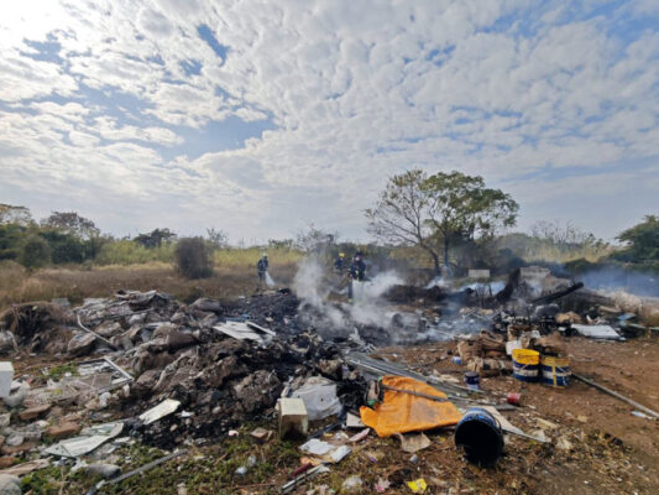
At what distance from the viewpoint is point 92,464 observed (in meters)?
3.20

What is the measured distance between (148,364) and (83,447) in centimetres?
207

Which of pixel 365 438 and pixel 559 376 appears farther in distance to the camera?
pixel 559 376

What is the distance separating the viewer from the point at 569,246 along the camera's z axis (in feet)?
69.5

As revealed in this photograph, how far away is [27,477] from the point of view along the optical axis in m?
3.03

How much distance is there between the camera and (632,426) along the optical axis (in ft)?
12.3

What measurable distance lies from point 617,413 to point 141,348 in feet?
24.7

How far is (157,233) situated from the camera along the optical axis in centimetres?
2703

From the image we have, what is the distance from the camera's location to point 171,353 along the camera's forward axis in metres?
5.75

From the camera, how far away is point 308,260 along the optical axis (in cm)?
2344

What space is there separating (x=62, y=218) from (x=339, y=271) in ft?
69.9

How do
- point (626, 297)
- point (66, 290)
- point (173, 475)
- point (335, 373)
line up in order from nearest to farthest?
point (173, 475) → point (335, 373) → point (626, 297) → point (66, 290)

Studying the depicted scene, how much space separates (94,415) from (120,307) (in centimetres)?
558

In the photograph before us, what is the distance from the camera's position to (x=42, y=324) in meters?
7.71

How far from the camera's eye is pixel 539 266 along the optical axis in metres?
14.0

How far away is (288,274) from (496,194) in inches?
518

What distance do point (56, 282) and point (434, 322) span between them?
538 inches

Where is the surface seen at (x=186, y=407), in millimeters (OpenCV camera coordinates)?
(-1834, 2065, 4166)

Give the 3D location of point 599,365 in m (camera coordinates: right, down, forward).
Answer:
(5.20, 2.28, 5.90)

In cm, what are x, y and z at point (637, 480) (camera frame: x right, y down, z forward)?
(288, 218, 284)

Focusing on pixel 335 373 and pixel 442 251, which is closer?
pixel 335 373

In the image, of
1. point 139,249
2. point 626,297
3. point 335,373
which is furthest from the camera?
point 139,249
